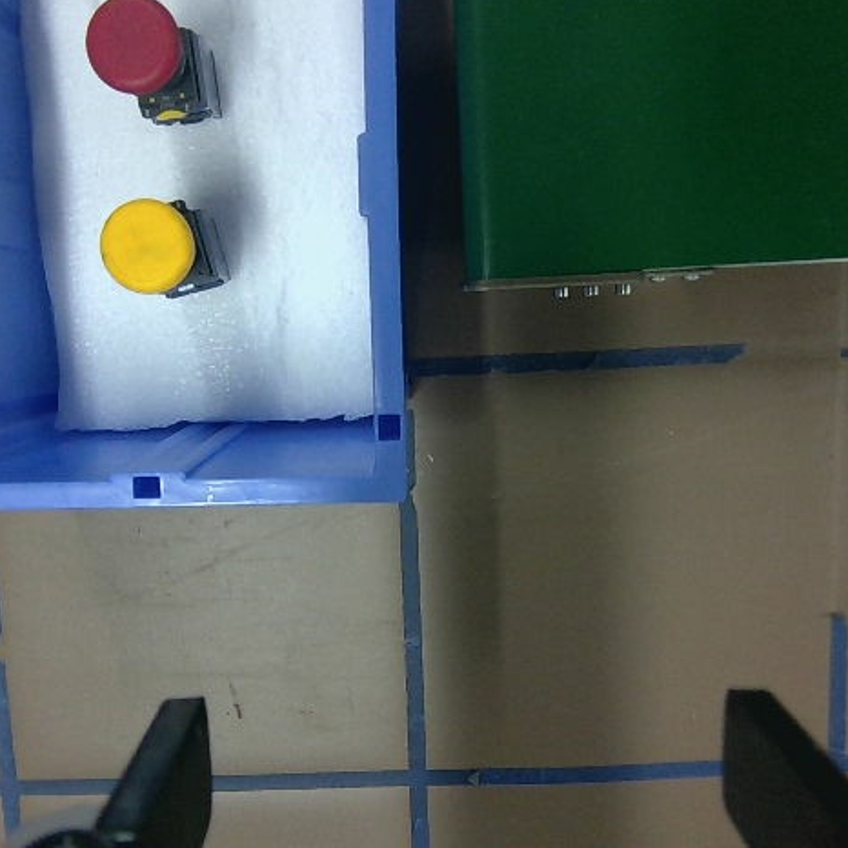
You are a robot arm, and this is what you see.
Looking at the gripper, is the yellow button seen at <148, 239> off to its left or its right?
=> left
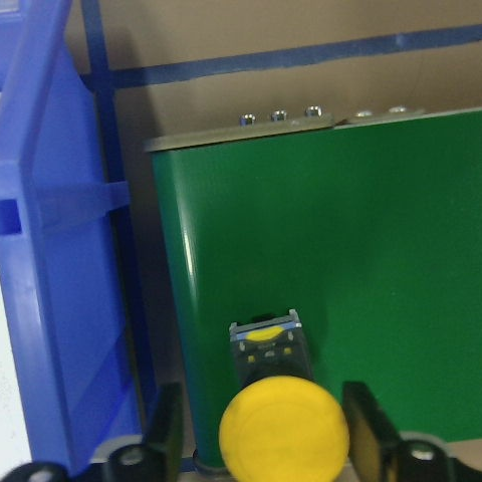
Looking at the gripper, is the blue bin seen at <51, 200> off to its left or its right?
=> left
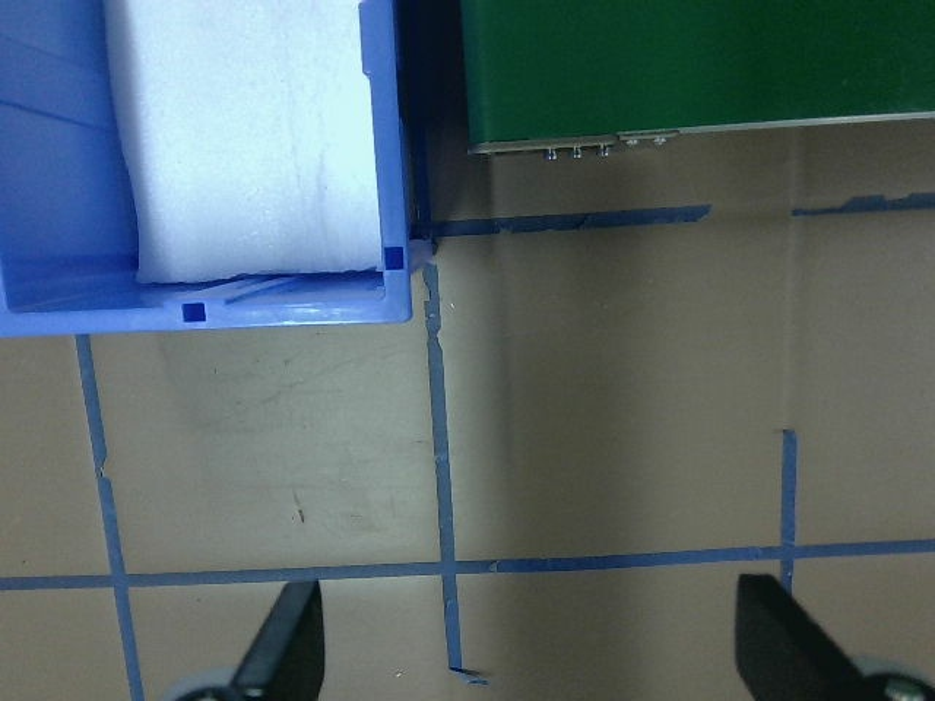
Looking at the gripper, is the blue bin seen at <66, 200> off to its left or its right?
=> left
